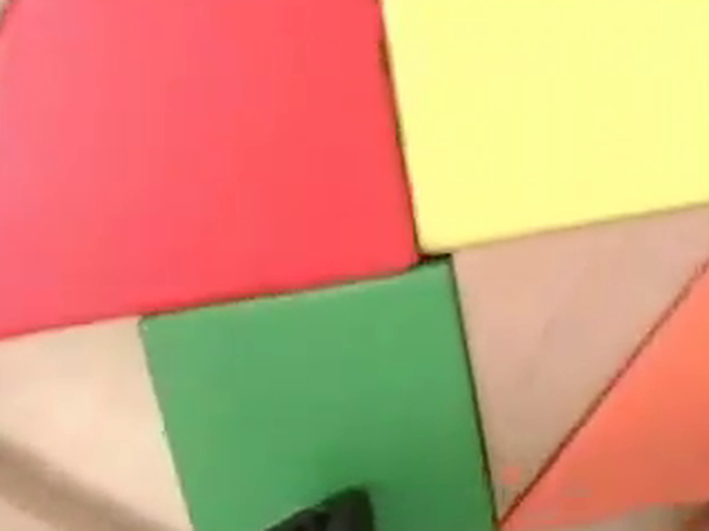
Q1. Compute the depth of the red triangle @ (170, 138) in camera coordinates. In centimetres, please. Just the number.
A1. 11.5

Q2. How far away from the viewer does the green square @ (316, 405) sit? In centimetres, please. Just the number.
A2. 12.4

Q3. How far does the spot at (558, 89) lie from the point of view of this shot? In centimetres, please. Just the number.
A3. 11.2

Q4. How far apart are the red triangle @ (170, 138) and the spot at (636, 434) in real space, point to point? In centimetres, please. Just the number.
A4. 6.6

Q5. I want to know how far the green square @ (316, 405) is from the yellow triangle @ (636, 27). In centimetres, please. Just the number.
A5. 5.7

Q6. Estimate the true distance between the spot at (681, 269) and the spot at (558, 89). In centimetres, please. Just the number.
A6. 2.6

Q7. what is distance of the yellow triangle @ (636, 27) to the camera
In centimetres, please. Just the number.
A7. 11.0

